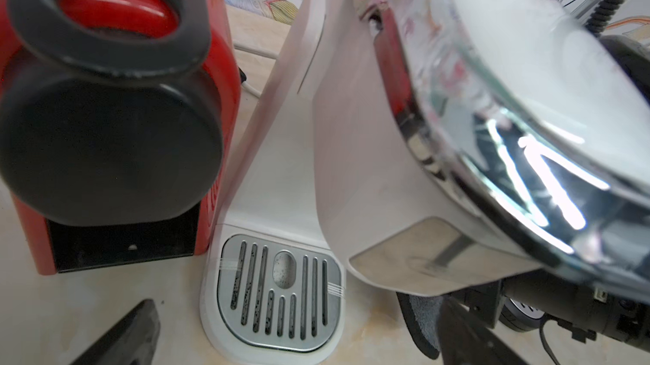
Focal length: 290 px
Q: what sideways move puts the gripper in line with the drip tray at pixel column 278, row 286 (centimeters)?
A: left 1.6 centimetres
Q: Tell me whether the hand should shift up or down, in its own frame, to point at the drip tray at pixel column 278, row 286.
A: down
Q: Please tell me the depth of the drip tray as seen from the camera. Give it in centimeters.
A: about 22.5 centimetres
